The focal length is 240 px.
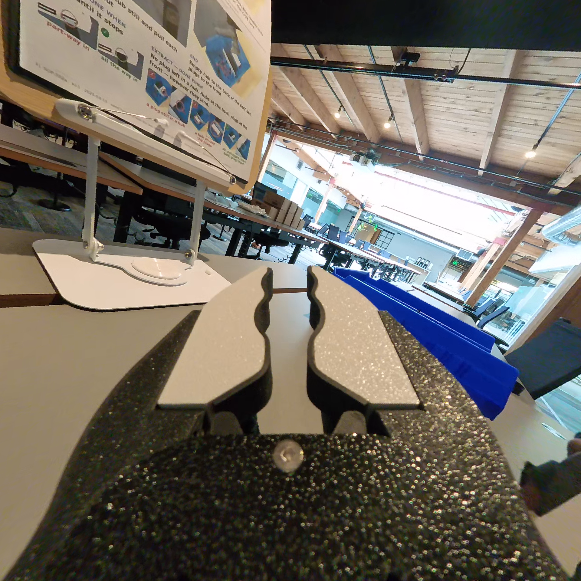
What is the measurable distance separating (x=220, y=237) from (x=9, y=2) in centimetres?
429.0

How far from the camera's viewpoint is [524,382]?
0.83m

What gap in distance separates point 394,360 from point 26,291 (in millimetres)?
304

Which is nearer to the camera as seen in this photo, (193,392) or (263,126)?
(193,392)

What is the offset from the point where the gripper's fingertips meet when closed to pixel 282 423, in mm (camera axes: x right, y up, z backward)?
(-7, -122, -61)

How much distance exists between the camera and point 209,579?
36 millimetres

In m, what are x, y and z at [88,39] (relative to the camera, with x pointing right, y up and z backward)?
(-0.193, 0.239, -0.233)

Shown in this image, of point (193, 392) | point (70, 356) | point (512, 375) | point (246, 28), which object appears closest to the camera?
point (193, 392)

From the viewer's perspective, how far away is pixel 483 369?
1.027 feet

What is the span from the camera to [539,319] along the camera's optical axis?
1.40 m

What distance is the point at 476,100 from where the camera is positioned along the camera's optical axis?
11.662 ft

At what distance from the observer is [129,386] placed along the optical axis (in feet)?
0.22

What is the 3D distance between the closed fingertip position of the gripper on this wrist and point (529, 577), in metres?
0.12

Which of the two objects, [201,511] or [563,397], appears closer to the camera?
[201,511]

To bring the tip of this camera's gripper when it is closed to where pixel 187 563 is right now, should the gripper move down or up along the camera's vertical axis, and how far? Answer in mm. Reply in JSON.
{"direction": "down", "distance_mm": 52}

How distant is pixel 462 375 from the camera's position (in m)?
0.33

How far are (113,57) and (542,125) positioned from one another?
5356mm

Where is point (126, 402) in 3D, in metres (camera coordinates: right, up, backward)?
(-0.043, -0.029, -0.063)

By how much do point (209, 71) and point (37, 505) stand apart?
1.482ft

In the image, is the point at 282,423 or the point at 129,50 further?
the point at 129,50

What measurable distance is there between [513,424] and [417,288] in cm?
421.4

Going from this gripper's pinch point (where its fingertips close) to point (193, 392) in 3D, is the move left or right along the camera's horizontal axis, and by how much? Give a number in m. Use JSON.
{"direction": "left", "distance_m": 0.026}

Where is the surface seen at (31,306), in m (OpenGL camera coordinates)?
(-0.218, -0.013, -0.205)

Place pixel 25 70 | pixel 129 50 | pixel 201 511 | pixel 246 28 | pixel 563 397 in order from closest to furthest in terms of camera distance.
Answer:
pixel 201 511 → pixel 25 70 → pixel 129 50 → pixel 246 28 → pixel 563 397

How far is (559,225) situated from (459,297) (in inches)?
81.35

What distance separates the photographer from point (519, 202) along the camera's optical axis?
4.74m

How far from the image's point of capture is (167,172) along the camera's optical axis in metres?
2.06
